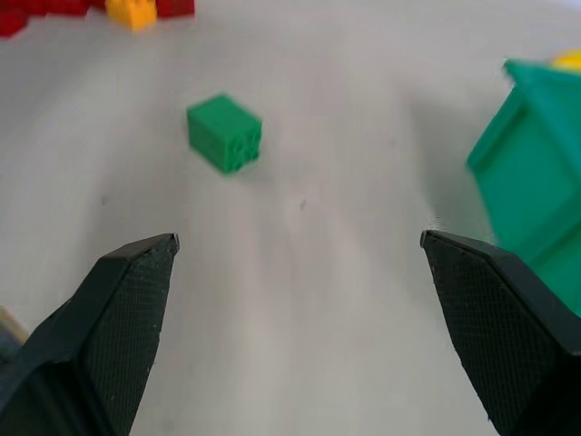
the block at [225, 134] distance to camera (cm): 22.2
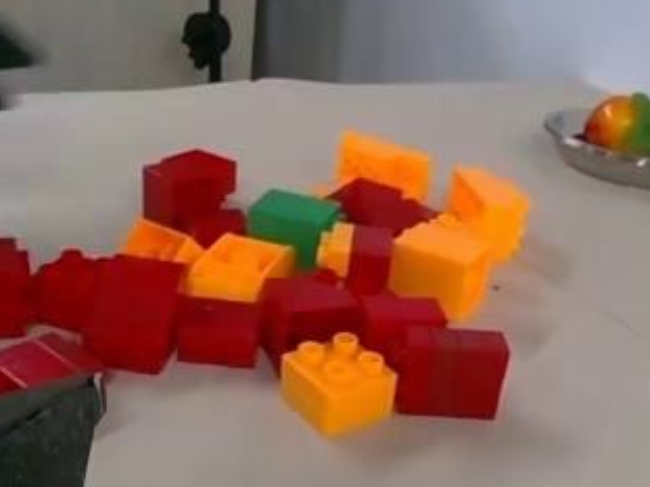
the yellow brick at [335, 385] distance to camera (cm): 29.3
